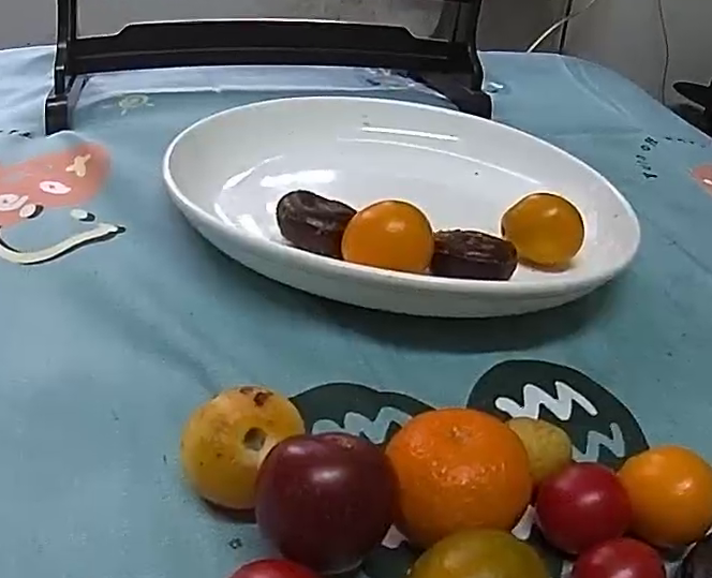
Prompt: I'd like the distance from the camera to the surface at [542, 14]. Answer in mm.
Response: 1192 mm

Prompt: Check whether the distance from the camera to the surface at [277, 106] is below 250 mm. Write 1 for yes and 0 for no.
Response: 0

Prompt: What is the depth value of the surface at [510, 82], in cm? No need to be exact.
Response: 68 cm

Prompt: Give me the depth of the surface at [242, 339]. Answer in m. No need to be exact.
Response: 0.26 m

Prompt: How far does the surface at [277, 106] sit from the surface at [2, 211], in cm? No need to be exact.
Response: 19 cm

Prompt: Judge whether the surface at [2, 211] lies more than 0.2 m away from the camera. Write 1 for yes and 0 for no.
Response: 1

